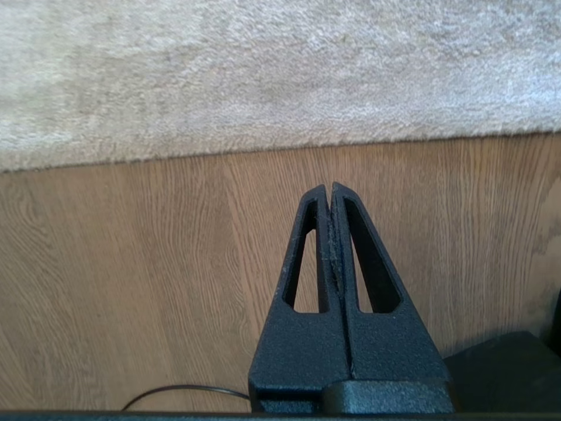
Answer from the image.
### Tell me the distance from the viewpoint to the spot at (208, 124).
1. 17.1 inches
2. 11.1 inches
1

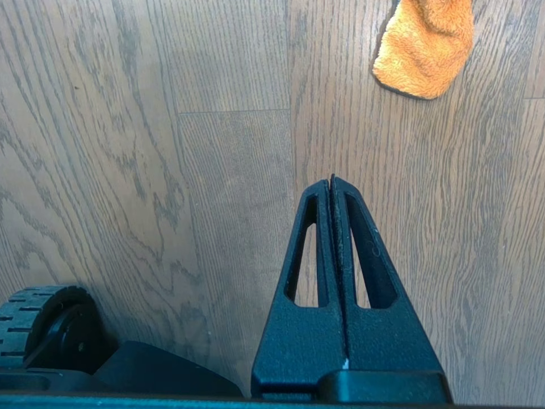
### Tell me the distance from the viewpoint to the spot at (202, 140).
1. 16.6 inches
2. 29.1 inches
1

